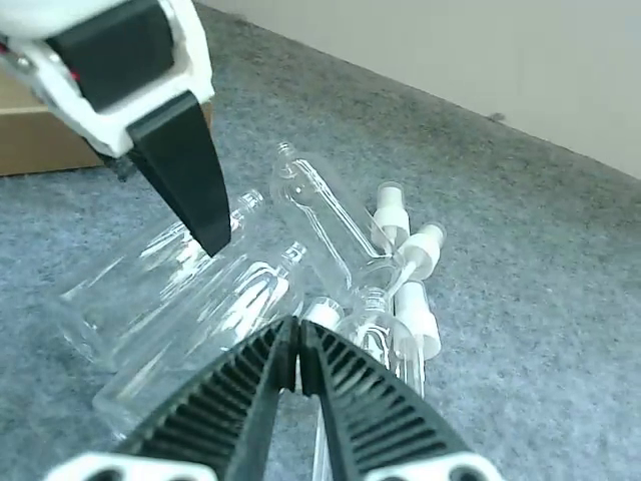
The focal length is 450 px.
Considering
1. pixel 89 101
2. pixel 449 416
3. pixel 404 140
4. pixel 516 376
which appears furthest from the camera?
pixel 404 140

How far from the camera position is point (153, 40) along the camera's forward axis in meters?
0.12

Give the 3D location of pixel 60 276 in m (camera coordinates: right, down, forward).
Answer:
(-0.128, 0.016, 0.214)

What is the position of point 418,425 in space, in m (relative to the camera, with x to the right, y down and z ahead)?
(0.016, 0.035, 0.085)

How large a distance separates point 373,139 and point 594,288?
0.18 metres

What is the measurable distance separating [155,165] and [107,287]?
107 mm

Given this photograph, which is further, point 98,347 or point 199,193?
point 98,347

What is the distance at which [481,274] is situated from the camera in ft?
0.91

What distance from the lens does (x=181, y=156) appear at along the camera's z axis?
0.460 feet

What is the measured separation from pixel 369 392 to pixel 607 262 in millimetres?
285

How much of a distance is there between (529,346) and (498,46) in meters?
0.26

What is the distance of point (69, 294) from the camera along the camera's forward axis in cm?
20.9

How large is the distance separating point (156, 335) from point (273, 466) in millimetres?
77

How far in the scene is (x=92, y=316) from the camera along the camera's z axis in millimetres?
204

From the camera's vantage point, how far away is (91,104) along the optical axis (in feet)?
0.39

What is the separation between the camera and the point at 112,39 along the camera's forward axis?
115 millimetres

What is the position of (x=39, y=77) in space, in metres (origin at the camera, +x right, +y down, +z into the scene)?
(-0.069, -0.039, 0.107)

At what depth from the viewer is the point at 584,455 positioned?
0.21 metres

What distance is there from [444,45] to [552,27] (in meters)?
0.08

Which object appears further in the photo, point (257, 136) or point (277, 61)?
point (277, 61)

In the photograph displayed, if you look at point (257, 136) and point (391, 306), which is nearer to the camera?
point (391, 306)

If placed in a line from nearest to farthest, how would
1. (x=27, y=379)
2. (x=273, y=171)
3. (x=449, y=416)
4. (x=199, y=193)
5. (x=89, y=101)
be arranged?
(x=89, y=101) < (x=199, y=193) < (x=27, y=379) < (x=449, y=416) < (x=273, y=171)

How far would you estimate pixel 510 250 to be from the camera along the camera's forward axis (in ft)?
0.98
